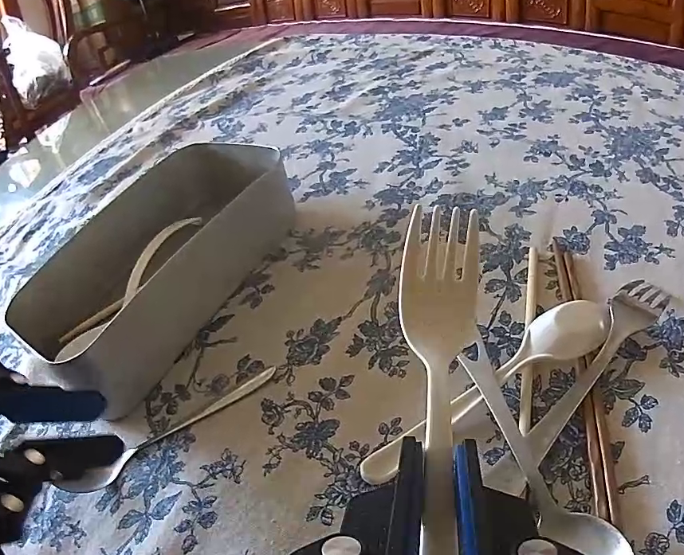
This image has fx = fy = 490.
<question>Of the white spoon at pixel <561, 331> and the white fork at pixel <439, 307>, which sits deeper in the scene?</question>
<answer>white spoon</answer>
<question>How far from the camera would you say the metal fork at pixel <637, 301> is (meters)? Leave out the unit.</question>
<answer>0.222</answer>
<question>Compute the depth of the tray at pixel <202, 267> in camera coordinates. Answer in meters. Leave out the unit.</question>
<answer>0.289</answer>
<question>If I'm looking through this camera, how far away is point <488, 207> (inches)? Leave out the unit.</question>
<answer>13.1</answer>
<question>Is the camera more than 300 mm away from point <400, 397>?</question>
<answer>No</answer>
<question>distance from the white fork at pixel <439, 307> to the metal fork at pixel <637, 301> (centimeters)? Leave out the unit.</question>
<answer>13.8</answer>
